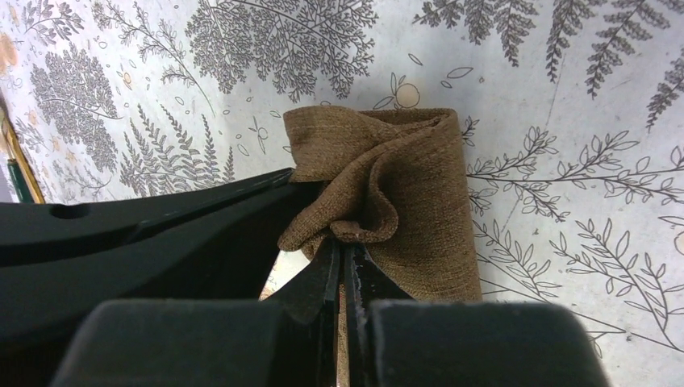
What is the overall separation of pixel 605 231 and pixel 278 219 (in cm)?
11.5

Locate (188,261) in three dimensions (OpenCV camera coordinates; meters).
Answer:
(-0.046, 0.019, 0.101)

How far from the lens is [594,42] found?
10.4 centimetres

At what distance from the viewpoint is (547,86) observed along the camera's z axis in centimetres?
11.4

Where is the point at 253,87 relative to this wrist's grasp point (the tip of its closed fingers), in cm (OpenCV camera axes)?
(-4.7, -7.6, 3.4)

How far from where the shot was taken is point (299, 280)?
0.092 m

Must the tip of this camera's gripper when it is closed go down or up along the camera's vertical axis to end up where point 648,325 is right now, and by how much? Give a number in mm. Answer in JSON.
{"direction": "down", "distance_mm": 26}

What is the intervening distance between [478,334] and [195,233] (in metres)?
0.094

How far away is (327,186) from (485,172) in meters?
0.062

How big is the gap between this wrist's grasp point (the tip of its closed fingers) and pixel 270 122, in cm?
7.9

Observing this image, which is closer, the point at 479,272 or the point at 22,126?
the point at 479,272

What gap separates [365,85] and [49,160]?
405 mm

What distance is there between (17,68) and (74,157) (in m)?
0.106

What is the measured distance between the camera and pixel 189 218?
11.2 cm

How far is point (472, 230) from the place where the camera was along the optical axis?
141 millimetres

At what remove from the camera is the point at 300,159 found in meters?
0.141

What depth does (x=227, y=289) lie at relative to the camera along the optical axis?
0.127 m

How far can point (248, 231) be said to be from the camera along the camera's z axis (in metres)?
0.122

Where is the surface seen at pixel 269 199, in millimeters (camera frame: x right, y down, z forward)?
(-27, 1, 126)

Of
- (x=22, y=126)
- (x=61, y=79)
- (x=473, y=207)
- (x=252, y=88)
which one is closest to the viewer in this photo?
(x=473, y=207)

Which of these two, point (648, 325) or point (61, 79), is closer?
point (648, 325)

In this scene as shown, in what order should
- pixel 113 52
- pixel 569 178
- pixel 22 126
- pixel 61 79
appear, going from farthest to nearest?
pixel 22 126
pixel 61 79
pixel 113 52
pixel 569 178

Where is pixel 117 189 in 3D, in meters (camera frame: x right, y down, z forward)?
(-0.204, -0.008, 0.310)

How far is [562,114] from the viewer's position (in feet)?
0.375

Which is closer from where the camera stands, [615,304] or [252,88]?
[615,304]

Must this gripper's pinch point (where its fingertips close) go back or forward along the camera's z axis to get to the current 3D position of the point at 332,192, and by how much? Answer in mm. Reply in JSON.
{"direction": "back", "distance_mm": 19}

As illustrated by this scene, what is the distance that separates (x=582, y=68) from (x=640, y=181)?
4.0cm
